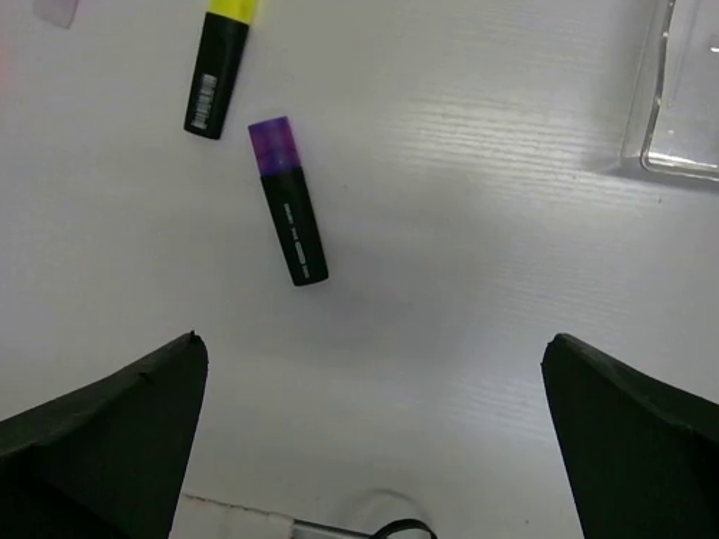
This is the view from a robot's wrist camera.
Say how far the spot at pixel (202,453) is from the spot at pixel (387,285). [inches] 7.1 inches
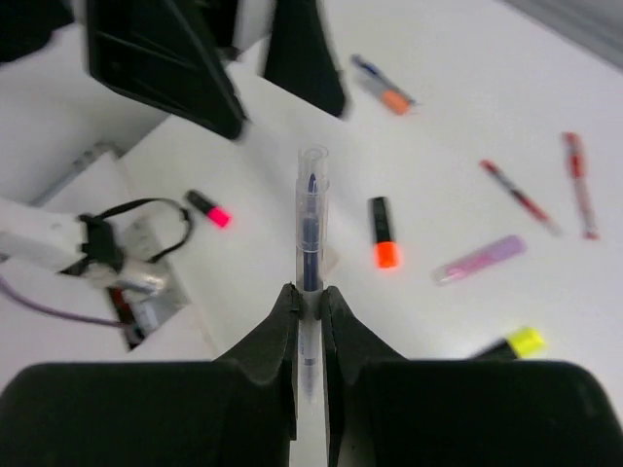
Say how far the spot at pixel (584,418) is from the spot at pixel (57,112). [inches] 35.7 inches
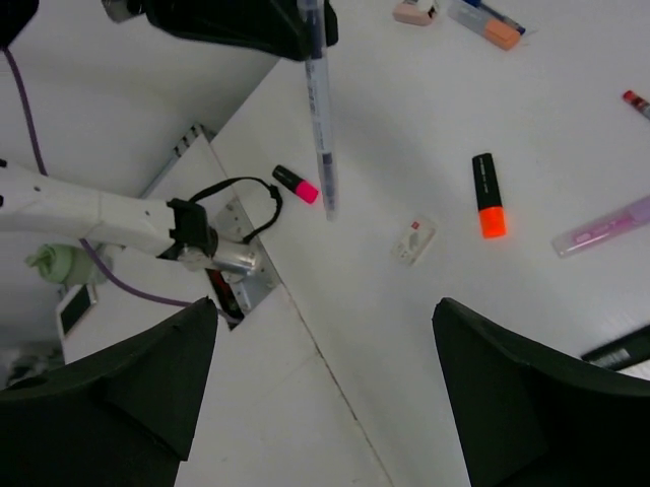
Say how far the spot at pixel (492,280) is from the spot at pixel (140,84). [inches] 27.8 inches
